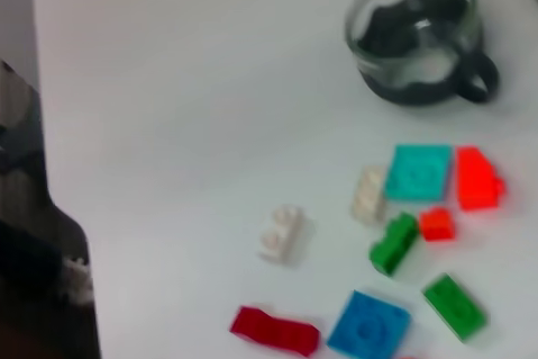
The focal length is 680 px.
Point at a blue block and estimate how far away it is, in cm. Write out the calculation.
Location: (372, 325)
Endpoints: (356, 358), (382, 302)
Apparent span = √((382 - 356)² + (358 - 302)²) = 62 px
Actual span ≈ 3.0 cm
Depth = focal length · actual span / apparent span = 680 · 3.0 / 62 = 32.9 cm
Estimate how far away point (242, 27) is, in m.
0.489
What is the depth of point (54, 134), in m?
0.500
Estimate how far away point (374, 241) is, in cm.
36.6
